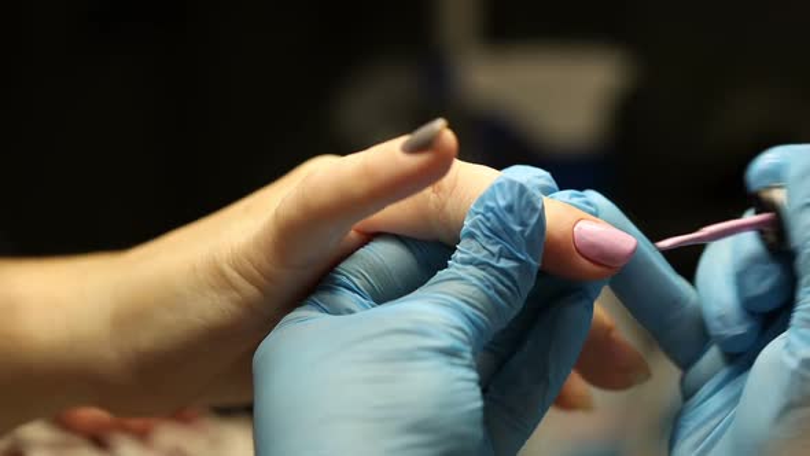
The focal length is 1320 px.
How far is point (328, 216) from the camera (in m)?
0.275
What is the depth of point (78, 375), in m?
0.345
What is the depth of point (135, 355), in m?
0.335
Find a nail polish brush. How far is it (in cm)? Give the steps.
Position in the image: (737, 225)
Edges: (659, 249), (783, 212)
Apparent size = sqrt((783 - 659)^2 + (249 - 212)^2) = 129 px
Physical size ≈ 2.8 cm
Distance from the camera = focal length * physical size / apparent size = 1320 * 2.8 / 129 = 28.7 cm
